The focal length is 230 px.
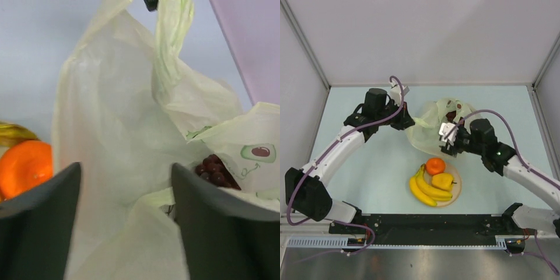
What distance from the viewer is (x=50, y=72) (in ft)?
1.122

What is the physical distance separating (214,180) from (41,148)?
26.6 centimetres

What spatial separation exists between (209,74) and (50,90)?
0.344 m

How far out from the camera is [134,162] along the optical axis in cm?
37.0

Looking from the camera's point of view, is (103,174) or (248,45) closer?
(103,174)

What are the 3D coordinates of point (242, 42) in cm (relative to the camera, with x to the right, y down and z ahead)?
(24.4, -23.3, 55.7)

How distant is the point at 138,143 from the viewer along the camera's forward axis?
1.245 ft

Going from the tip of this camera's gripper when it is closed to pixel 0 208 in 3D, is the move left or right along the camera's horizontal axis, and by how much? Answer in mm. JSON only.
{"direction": "left", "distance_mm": 36}

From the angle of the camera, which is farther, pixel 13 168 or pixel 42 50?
pixel 42 50

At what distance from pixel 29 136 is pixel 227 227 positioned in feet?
0.839

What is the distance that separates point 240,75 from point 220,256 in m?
0.574

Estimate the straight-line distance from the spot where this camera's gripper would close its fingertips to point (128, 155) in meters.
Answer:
0.218

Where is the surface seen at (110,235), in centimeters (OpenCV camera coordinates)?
(-4.4, 13.7, 32.5)

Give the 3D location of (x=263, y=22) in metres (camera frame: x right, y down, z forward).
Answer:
(0.268, -0.256, 0.509)

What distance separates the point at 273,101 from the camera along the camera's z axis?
20.98 inches

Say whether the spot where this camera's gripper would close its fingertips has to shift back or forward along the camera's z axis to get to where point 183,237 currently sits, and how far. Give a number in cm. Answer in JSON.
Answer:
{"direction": "back", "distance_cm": 2.9}

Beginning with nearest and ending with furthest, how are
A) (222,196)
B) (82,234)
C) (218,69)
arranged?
(222,196) < (82,234) < (218,69)

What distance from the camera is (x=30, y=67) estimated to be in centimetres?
33.0

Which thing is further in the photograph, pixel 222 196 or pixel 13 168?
pixel 13 168

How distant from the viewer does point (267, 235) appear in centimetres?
5.0

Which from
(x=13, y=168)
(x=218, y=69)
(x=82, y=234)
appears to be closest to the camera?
(x=13, y=168)

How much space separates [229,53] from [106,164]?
429 millimetres

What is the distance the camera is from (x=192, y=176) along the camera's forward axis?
11.9 cm

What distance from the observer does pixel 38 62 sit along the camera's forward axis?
0.337m

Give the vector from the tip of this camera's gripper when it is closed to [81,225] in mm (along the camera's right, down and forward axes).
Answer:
(-69, 103, 161)

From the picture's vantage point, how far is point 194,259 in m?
0.102
